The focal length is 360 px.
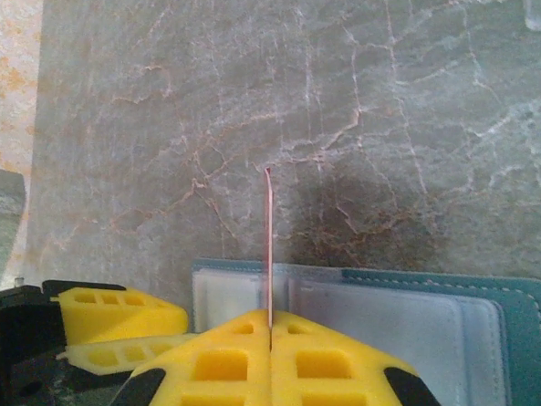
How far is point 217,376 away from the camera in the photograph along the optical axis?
74 millimetres

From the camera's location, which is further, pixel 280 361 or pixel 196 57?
pixel 196 57

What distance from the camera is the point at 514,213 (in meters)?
0.09

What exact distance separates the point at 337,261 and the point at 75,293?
0.414 feet

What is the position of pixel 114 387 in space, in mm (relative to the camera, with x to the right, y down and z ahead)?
(-52, 61, 119)

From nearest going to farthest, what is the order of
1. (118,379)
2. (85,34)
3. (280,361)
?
(280,361)
(118,379)
(85,34)

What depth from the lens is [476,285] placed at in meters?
0.10

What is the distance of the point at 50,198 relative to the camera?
0.44 meters

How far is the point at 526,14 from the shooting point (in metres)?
0.09

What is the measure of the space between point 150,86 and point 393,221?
0.19 metres

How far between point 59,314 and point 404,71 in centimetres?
16.7

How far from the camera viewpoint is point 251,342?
0.244ft

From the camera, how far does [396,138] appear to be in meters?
0.11

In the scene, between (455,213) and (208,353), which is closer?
(208,353)

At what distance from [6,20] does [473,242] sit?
2.155ft

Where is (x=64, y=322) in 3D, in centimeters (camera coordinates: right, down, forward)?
(-9.1, 5.3, 15.8)

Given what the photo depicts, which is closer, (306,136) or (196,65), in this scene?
(306,136)

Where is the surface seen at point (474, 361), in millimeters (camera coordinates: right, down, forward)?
(55, 43, 95)

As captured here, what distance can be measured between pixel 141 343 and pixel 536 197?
0.471 ft

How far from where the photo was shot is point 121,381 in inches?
4.77

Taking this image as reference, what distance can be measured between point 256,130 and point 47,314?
0.12m

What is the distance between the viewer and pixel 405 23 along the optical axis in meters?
0.11

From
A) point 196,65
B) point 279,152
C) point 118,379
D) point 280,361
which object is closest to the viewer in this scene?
point 280,361
